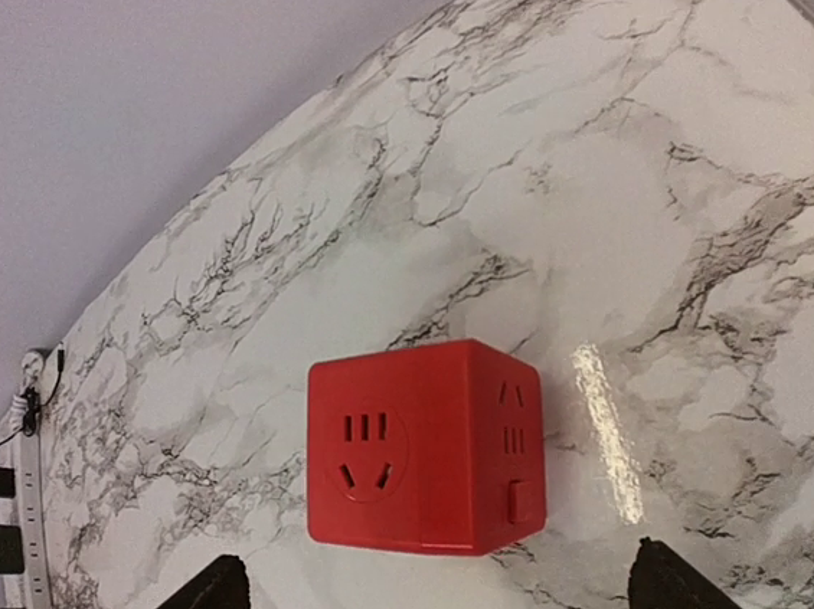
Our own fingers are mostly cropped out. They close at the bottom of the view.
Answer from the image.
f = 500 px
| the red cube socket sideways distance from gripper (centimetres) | 0.3 to the left |
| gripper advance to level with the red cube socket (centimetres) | 4.3 |
